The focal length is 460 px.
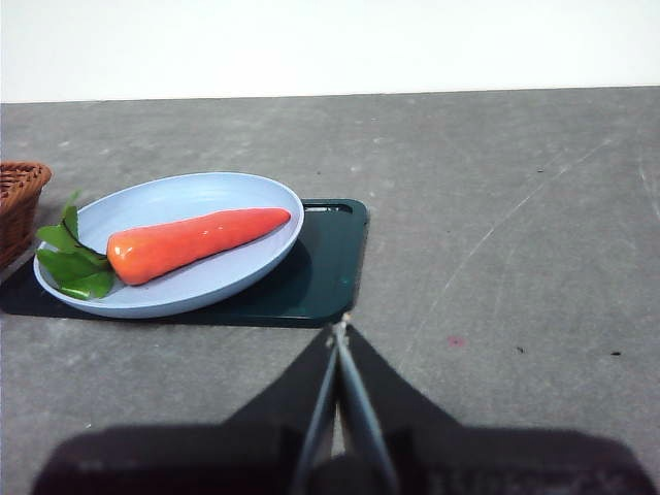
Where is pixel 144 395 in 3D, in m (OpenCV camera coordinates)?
(-0.111, 0.086, 0.267)

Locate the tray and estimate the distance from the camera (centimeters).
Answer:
(324, 267), 34.8 centimeters

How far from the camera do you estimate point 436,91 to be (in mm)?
707

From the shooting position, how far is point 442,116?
618 millimetres

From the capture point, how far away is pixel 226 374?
0.905 ft

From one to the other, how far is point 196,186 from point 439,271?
24.1cm

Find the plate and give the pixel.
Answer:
(231, 205)

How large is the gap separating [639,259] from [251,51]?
23.72 inches

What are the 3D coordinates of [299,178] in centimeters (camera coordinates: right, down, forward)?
(-4.1, -7.1, 49.0)

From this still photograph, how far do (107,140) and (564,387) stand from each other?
0.614m

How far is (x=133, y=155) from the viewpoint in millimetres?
579

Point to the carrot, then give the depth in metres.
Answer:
[191,243], 0.340 metres

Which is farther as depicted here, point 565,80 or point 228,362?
point 565,80

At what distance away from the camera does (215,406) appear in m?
0.257

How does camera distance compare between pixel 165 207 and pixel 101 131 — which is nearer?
pixel 165 207

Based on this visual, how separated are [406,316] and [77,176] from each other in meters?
0.431

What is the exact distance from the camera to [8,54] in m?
0.776

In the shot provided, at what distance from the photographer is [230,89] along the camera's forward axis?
75.3 centimetres

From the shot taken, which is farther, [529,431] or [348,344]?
[348,344]

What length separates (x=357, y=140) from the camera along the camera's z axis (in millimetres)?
565
